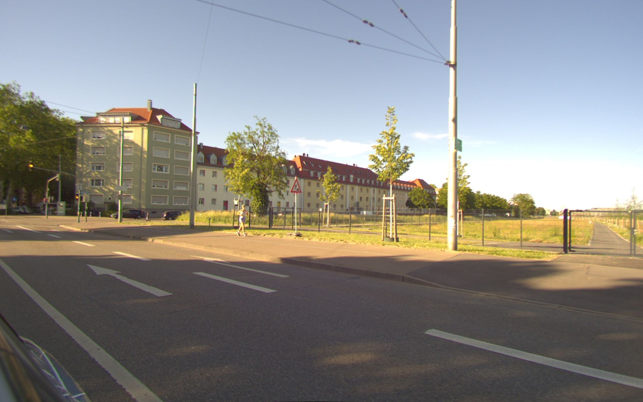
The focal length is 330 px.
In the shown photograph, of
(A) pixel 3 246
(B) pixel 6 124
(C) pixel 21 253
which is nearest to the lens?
(C) pixel 21 253

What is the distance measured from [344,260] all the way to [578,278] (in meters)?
6.00

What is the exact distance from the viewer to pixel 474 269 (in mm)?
9035

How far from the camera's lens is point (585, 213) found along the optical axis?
42.0 feet

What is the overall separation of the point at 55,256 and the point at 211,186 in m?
60.7

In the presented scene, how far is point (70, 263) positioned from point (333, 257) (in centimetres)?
835

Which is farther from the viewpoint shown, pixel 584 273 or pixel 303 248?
pixel 303 248

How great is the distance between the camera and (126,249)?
15.2m

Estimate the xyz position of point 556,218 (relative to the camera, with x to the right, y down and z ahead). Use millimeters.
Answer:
(9621, 727, 13412)

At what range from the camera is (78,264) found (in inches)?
401

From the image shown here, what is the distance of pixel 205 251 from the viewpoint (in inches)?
542

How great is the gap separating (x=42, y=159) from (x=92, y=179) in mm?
7852

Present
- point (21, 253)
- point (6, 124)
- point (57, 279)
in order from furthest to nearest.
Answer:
point (6, 124), point (21, 253), point (57, 279)

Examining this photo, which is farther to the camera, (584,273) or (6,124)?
(6,124)

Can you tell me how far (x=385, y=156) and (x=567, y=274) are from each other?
810 centimetres

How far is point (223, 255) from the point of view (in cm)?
1291

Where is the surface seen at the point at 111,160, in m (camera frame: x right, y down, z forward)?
(-37.86, -7.11, 61.73)

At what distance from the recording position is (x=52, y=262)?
35.1ft

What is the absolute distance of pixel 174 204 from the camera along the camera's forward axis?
65147mm

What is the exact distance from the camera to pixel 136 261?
11.4m

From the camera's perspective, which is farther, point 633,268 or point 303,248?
point 303,248

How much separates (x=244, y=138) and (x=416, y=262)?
43.4 meters

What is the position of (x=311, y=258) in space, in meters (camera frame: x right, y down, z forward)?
(-0.17, 1.94, 11.29)
